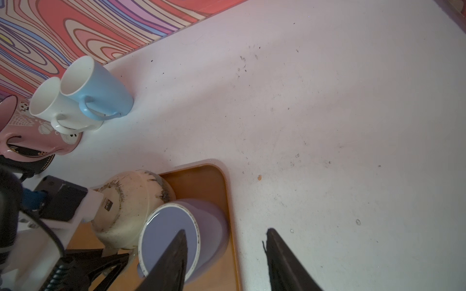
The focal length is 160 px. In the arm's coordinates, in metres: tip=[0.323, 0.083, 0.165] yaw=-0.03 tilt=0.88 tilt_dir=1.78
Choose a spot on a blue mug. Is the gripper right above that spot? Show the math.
Blue mug: pixel (89, 85)
Spot straight below the gripper: (256, 225)
Gap right in the image ≈ -0.273 m
Gap up in the image ≈ 0.214 m
Image right, in the arm's axes = (cos(yaw), sin(yaw)) = (cos(-0.03), sin(-0.03)) = (1.000, -0.030)
Image up, in the arm's axes = (-sin(yaw), cos(yaw)) = (0.030, 1.000)
Move = gap right × image right + gap up × image up = -0.273 × (1.000, -0.030) + 0.214 × (0.030, 1.000) = (-0.267, 0.222) m
Goal = tip + move = (0.323, 0.083) + (-0.267, 0.222) = (0.056, 0.305) m
Length of the move = √((-0.267)² + 0.222²) = 0.347 m
Lined up (within 0.02 m)? 0.347 ≥ 0.02, so no
